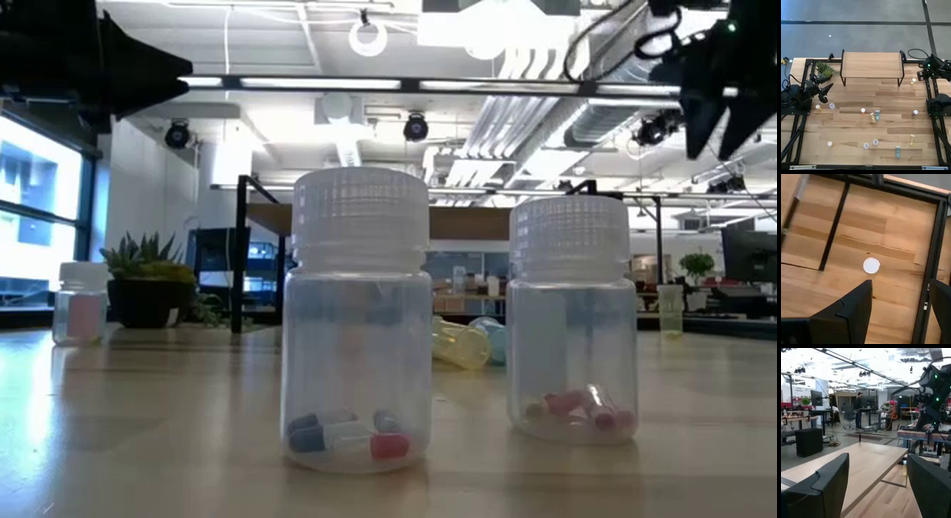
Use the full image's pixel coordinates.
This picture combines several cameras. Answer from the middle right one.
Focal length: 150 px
Question: What left-right shift would put the TCP in line with the white-capped bottle at column 872, row 266?
a: 46mm left b: 46mm right
Answer: a: 46mm left

Question: How far forward of the tool tip is the white-capped bottle at column 872, row 266, along the tool axis?
a: 47mm b: 95mm c: 195mm
Answer: c: 195mm

